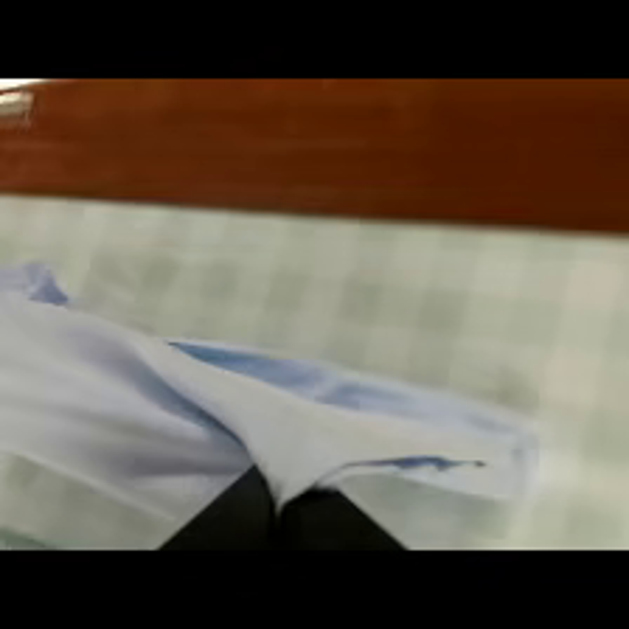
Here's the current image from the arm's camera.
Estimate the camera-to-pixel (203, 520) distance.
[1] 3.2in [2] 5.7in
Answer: [2]
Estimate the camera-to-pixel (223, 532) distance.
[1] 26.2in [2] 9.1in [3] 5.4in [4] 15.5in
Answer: [3]
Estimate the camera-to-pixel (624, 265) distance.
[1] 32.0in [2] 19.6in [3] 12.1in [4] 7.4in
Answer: [2]
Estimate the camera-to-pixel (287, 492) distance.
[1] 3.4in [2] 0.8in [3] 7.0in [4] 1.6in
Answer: [3]
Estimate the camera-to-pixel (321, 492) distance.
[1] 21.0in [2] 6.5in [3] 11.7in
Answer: [2]
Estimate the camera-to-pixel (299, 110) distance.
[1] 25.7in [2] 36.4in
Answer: [1]
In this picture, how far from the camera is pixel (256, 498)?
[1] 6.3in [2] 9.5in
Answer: [1]
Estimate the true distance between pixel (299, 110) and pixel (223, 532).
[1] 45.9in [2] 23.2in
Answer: [2]
